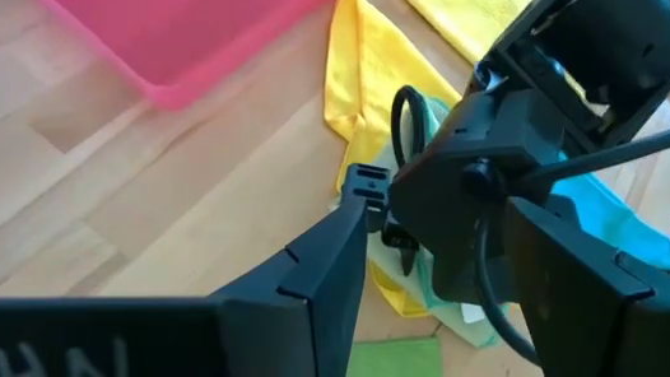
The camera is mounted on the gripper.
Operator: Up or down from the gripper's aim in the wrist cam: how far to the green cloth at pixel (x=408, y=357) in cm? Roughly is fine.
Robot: Down by 24 cm
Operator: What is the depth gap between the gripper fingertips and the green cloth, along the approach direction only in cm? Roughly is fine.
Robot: 19 cm
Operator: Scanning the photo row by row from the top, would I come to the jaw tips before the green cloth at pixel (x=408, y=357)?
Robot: Yes
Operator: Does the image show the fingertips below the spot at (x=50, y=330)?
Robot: No
